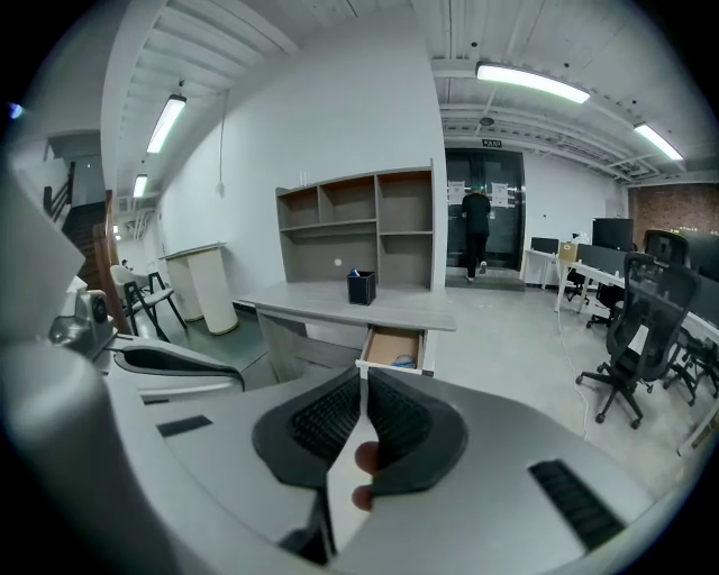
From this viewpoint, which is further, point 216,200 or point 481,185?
point 481,185

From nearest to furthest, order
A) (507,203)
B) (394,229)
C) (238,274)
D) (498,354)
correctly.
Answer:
(394,229), (498,354), (238,274), (507,203)

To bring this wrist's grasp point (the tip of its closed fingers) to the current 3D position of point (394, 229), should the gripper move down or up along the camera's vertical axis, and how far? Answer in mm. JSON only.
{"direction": "up", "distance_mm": 349}

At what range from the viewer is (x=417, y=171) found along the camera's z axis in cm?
63.0

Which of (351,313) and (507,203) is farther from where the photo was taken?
(507,203)

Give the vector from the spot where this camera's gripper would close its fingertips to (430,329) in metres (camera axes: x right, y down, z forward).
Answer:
(0.209, 0.074, 0.371)

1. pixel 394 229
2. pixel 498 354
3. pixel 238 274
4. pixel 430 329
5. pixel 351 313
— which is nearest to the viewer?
pixel 430 329

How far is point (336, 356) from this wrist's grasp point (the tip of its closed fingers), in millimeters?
953

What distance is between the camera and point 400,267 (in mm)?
901

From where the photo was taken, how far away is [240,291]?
1.492 m

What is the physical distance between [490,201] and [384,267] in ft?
10.853

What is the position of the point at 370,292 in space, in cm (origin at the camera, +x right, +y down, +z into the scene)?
(2.8, 2.2, 64.7)

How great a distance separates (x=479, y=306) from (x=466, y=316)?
41.8 cm

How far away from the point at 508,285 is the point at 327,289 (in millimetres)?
3374

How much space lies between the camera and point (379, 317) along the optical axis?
555 mm

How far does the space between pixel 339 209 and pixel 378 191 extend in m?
0.278

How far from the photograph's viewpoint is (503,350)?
1.209 m

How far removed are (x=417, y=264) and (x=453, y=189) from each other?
3040 millimetres

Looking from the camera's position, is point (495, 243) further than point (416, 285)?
Yes

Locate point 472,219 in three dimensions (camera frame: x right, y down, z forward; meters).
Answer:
(1.953, -1.203, 2.616)

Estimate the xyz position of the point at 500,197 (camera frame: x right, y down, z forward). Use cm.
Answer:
(264.1, -172.8, 251.3)

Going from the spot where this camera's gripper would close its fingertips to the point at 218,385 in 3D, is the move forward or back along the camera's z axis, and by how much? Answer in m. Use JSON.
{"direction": "back", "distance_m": 0.029}

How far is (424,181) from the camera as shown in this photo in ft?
2.372

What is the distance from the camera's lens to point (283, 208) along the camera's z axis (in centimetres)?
93.4

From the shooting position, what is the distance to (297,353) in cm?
102.6

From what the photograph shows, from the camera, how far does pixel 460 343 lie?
1.422 metres

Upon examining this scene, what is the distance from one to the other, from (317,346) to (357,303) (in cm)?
57.6
